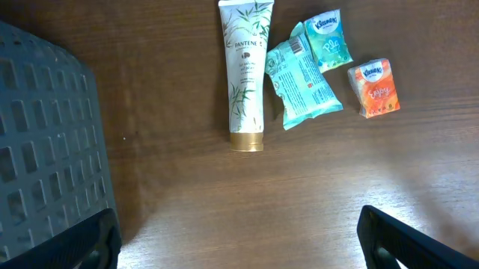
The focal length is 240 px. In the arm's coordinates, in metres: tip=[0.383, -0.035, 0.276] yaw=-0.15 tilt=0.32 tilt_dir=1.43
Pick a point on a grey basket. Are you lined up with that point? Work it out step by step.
Grey basket: at (45, 149)
Spot straight below the gripper: (240, 136)
Gap right in the picture ~ -0.187 m
Gap up in the picture ~ 0.000 m
Picture right, in the arm's axes = (cos(yaw), sin(yaw)) = (cos(-0.15), sin(-0.15)) = (0.989, -0.149)
Picture up, in the arm's axes = (-sin(yaw), cos(yaw)) = (0.149, 0.989)
Move = gap right * picture right + gap up * picture up = -0.187 * (0.989, -0.149) + 0.000 * (0.149, 0.989) = (-0.185, 0.028) m
New position = tip + move = (0.383, -0.035) + (-0.185, 0.028) = (0.198, -0.007) m
Length of the move = sqrt((-0.185)**2 + 0.028**2) = 0.187 m
Lined up (within 0.02 m)? 0.187 >= 0.02, so no
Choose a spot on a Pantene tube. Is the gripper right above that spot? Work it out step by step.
Pantene tube: at (245, 75)
Spot straight below the gripper: (240, 136)
Gap right in the picture ~ 0.007 m
Gap up in the picture ~ 0.082 m
Picture right, in the arm's axes = (cos(yaw), sin(yaw)) = (cos(-0.15), sin(-0.15)) = (0.989, -0.149)
Picture up, in the arm's axes = (-sin(yaw), cos(yaw)) = (0.149, 0.989)
Move = gap right * picture right + gap up * picture up = 0.007 * (0.989, -0.149) + 0.082 * (0.149, 0.989) = (0.019, 0.080) m
New position = tip + move = (0.383, -0.035) + (0.019, 0.080) = (0.402, 0.045) m
Length of the move = sqrt(0.019**2 + 0.080**2) = 0.082 m
Lined up (within 0.02 m)? 0.082 >= 0.02, so no
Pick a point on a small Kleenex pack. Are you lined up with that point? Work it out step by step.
Small Kleenex pack: at (328, 39)
Spot straight below the gripper: (240, 136)
Gap right in the picture ~ 0.118 m
Gap up in the picture ~ 0.131 m
Picture right, in the arm's axes = (cos(yaw), sin(yaw)) = (cos(-0.15), sin(-0.15)) = (0.989, -0.149)
Picture up, in the arm's axes = (-sin(yaw), cos(yaw)) = (0.149, 0.989)
Move = gap right * picture right + gap up * picture up = 0.118 * (0.989, -0.149) + 0.131 * (0.149, 0.989) = (0.136, 0.112) m
New position = tip + move = (0.383, -0.035) + (0.136, 0.112) = (0.519, 0.077) m
Length of the move = sqrt(0.136**2 + 0.112**2) = 0.176 m
Lined up (within 0.02 m)? 0.176 >= 0.02, so no
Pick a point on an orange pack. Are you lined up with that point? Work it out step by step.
Orange pack: at (377, 88)
Spot straight below the gripper: (240, 136)
Gap right in the picture ~ 0.192 m
Gap up in the picture ~ 0.067 m
Picture right, in the arm's axes = (cos(yaw), sin(yaw)) = (cos(-0.15), sin(-0.15)) = (0.989, -0.149)
Picture up, in the arm's axes = (-sin(yaw), cos(yaw)) = (0.149, 0.989)
Move = gap right * picture right + gap up * picture up = 0.192 * (0.989, -0.149) + 0.067 * (0.149, 0.989) = (0.200, 0.038) m
New position = tip + move = (0.383, -0.035) + (0.200, 0.038) = (0.583, 0.003) m
Length of the move = sqrt(0.200**2 + 0.038**2) = 0.204 m
Lined up (within 0.02 m)? 0.204 >= 0.02, so no
